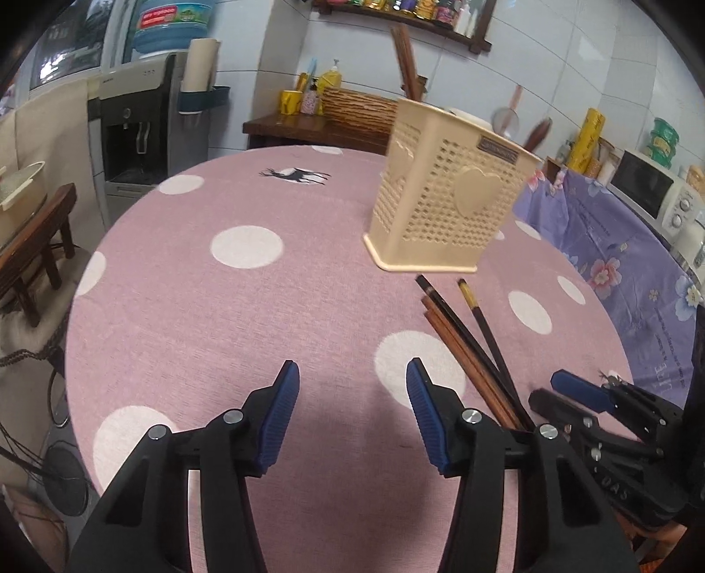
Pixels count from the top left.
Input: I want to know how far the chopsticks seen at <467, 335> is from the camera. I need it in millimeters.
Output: Around 210 mm
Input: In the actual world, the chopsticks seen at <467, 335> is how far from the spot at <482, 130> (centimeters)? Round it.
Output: Around 17 cm
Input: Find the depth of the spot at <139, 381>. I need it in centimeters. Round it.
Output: Around 12 cm
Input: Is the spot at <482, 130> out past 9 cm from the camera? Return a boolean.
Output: True
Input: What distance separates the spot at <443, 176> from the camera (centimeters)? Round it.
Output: Around 20 cm
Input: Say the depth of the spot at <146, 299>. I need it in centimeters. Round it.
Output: Around 17 cm
